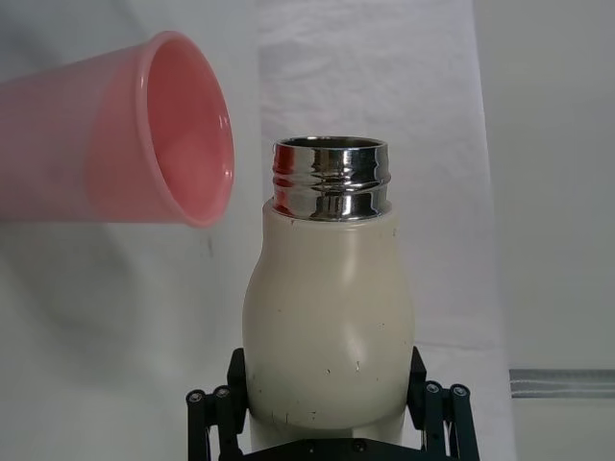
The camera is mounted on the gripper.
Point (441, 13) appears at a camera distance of 547 millimetres.
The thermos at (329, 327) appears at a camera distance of 131 millimetres.
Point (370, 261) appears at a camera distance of 133 millimetres.
